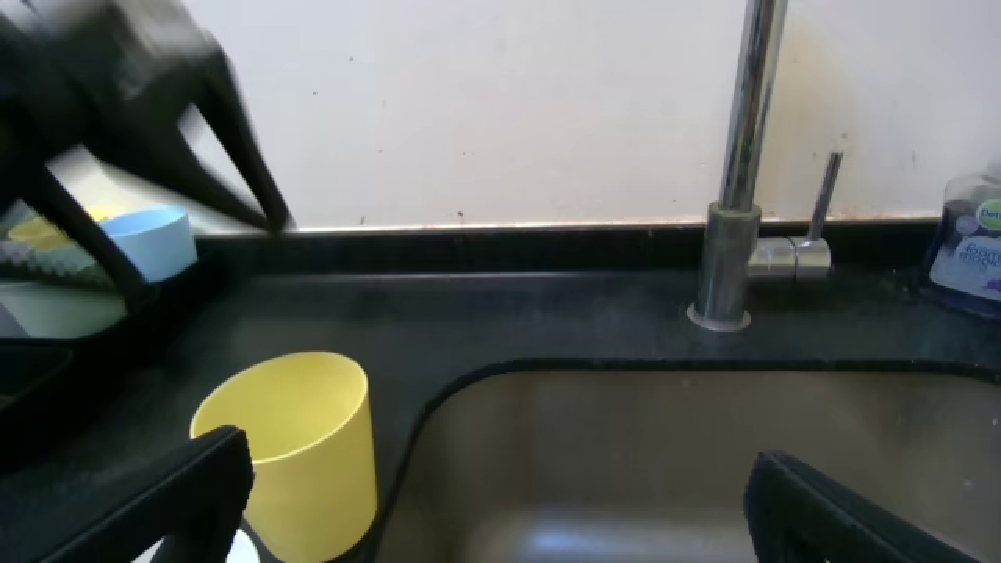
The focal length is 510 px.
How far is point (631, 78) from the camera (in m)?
0.434
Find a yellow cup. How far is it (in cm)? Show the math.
Position in the image: (293, 399)
Opposite edges: (253, 366), (364, 533)
Size in the image = √((364 - 253)² + (533 - 366)²) = 201 px
Actual size ≈ 9.9 cm
Depth = focal length · actual size / size in the image = 510 · 9.9 / 201 = 25.1 cm
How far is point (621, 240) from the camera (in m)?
0.486
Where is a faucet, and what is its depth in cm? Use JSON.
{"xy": [742, 257], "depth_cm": 37.5}
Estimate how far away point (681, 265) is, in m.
0.490
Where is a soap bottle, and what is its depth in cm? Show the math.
Position in the image: (961, 271)
Opposite edges: (961, 177), (961, 308)
Size in the image = 308 - 177 = 131 px
Actual size ≈ 10.6 cm
Depth = focal length · actual size / size in the image = 510 · 10.6 / 131 = 41.3 cm
